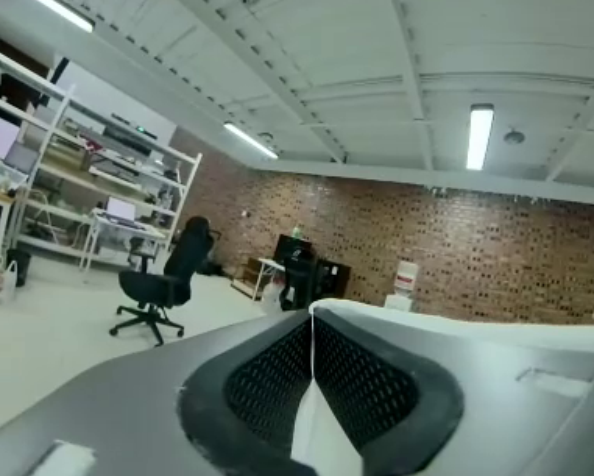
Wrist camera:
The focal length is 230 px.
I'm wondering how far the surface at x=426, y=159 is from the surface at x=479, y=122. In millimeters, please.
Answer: 1382
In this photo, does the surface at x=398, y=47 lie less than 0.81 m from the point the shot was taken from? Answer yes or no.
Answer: No
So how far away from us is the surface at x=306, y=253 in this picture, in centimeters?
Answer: 279.2
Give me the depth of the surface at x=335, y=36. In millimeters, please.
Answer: 1463
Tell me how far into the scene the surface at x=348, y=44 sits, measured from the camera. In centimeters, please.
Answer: 151.3
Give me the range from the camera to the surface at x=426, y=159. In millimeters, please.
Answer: 2795
